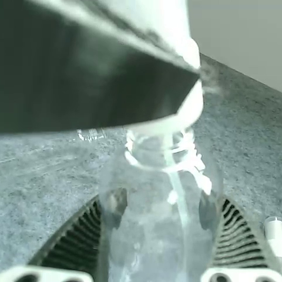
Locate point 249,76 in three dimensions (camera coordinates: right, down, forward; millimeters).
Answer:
(194, -115, 462)

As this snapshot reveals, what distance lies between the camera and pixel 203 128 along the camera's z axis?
1.104 feet

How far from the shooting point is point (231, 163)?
0.985 ft

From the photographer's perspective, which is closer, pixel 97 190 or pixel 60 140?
pixel 97 190

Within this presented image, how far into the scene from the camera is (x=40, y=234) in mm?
208

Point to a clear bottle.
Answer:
(148,252)

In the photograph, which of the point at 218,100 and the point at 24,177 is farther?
the point at 218,100

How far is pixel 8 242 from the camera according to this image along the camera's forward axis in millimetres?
200

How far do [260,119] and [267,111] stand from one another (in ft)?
0.097

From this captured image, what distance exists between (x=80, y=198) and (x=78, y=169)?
1.29 inches

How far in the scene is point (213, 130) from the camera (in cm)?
33.8

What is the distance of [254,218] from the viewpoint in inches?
9.82

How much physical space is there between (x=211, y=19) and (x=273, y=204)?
1.109ft

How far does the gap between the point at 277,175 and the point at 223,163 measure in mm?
67

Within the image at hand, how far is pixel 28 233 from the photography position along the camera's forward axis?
0.208 meters

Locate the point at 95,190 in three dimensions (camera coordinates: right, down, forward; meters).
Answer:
(-0.041, 0.045, 0.243)

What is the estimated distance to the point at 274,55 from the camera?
16.44 inches

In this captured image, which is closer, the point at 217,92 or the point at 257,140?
the point at 257,140
